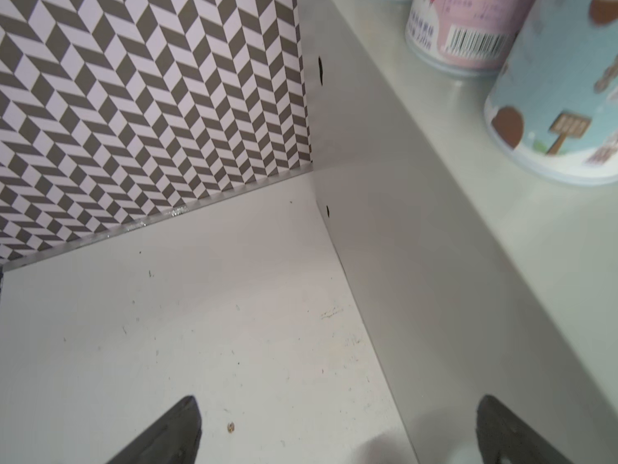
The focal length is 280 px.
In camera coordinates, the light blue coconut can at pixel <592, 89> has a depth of 9cm.
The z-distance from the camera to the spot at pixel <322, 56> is 26cm.
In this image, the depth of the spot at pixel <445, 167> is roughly 13cm.
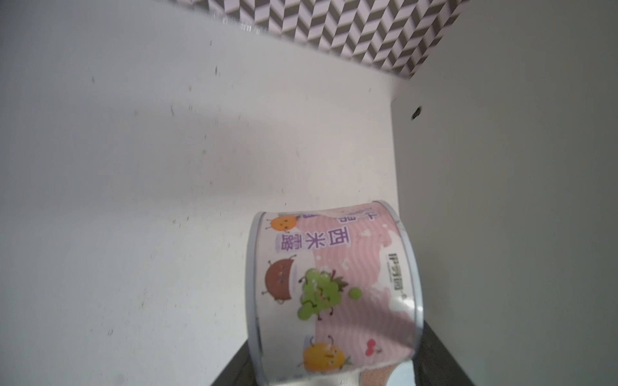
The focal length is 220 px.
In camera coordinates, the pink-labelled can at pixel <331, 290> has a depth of 7cm.
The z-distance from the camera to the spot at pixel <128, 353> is 22cm.
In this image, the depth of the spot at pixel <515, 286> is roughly 21cm.
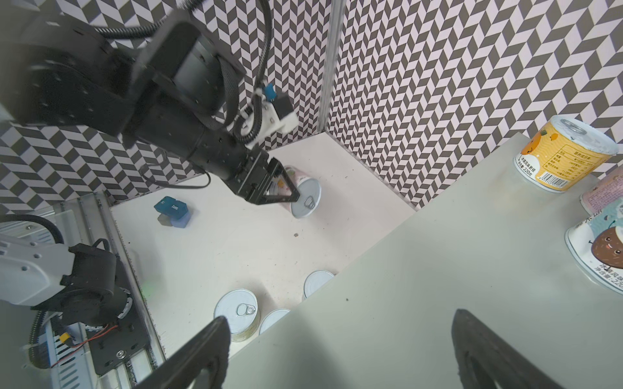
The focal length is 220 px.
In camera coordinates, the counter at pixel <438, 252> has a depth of 20cm.
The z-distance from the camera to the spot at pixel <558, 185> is 27cm.
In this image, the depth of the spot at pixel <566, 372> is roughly 15cm.
